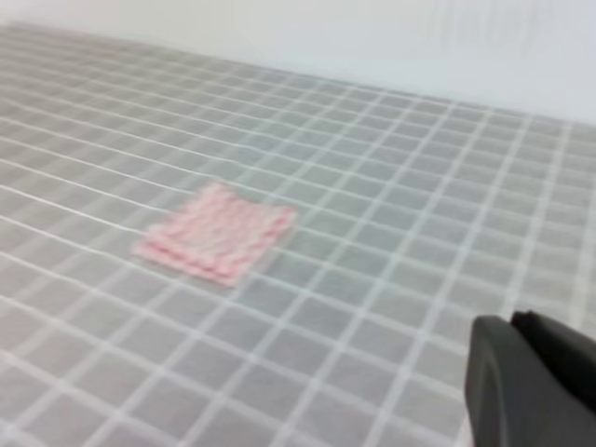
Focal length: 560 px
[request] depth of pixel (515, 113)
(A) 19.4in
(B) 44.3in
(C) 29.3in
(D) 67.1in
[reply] C
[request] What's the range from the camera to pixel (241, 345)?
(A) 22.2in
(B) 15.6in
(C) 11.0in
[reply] B
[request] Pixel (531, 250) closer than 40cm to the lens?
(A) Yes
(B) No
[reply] B
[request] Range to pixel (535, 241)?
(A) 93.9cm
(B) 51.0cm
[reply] B
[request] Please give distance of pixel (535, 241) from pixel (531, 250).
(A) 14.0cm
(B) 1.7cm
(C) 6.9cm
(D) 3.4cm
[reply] B
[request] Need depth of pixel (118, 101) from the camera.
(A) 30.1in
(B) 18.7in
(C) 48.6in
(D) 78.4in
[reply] A
